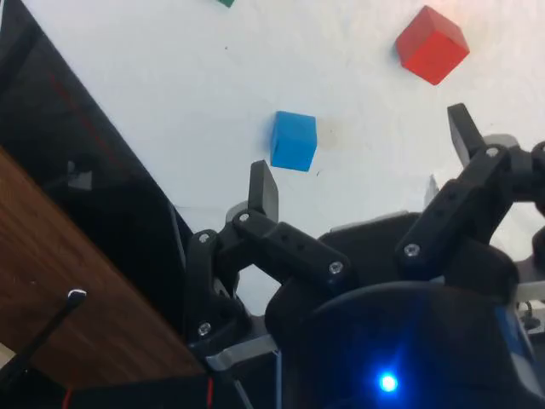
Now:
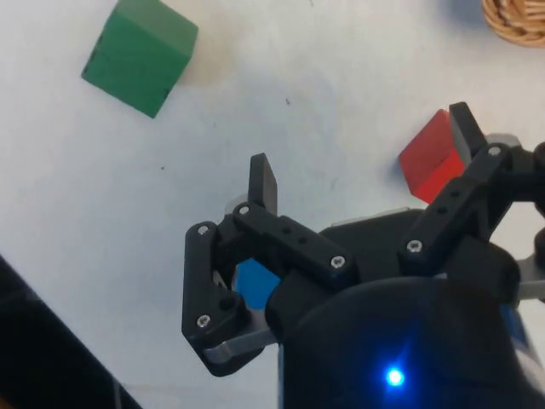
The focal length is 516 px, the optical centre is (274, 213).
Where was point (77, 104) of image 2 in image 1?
out of view
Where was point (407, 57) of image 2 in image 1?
out of view
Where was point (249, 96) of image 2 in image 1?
out of view
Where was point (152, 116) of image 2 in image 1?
[228, 5]
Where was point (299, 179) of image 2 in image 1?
[323, 57]
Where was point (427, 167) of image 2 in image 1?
[413, 46]
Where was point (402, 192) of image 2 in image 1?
[397, 69]
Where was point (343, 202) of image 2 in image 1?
[354, 76]
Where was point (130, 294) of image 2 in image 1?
[195, 147]
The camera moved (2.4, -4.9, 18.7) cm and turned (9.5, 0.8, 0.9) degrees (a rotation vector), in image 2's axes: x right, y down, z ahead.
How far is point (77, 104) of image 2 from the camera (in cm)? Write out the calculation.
Match in image 1: out of view, so can't triangulate
Depth ≈ 37.4 cm
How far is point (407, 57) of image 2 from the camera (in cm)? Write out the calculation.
Match in image 1: out of view, so can't triangulate
Depth ≈ 35.4 cm
